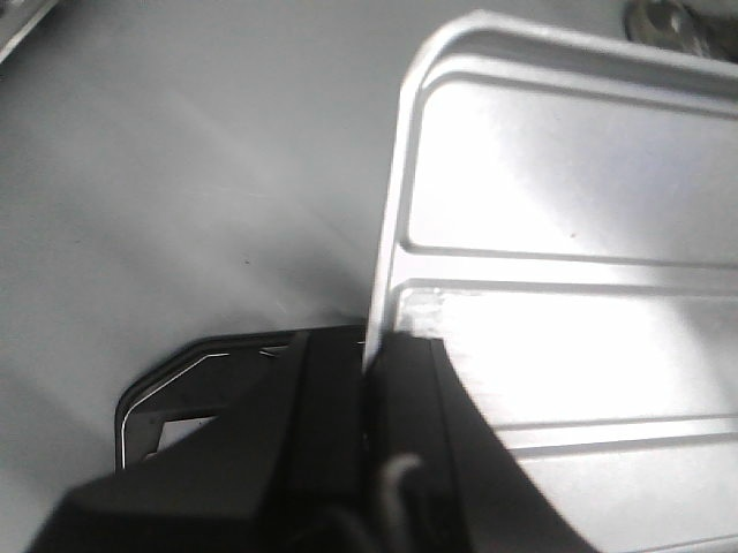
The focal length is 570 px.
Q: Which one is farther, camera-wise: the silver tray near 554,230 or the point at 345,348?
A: Farther: the silver tray near 554,230
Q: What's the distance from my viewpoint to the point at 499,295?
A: It's roughly 153mm from the lens.
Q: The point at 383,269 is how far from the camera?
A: Around 139mm.
